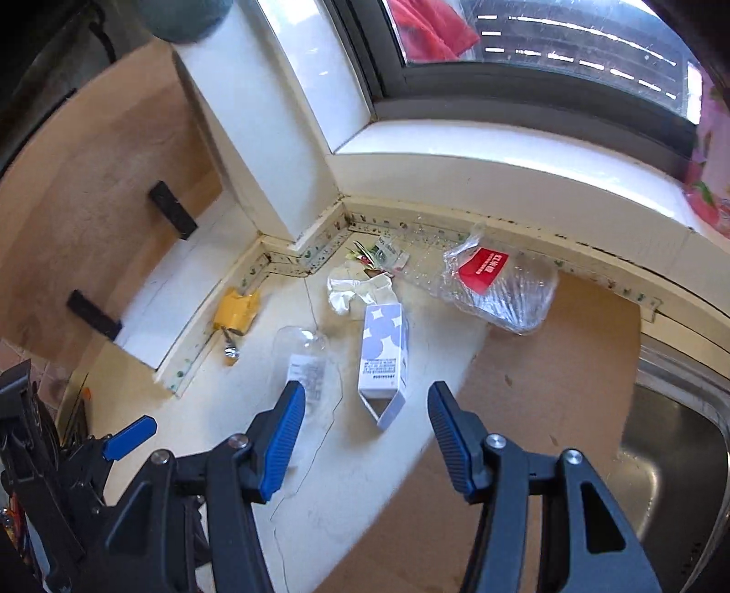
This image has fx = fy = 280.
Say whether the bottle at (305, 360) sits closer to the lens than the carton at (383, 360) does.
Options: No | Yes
No

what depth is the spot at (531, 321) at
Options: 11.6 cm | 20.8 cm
20.8 cm

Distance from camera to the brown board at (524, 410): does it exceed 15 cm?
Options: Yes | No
Yes

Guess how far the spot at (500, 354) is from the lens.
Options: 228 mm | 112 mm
228 mm

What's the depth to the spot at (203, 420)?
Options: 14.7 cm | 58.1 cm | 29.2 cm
29.2 cm

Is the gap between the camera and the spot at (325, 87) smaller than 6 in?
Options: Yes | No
No

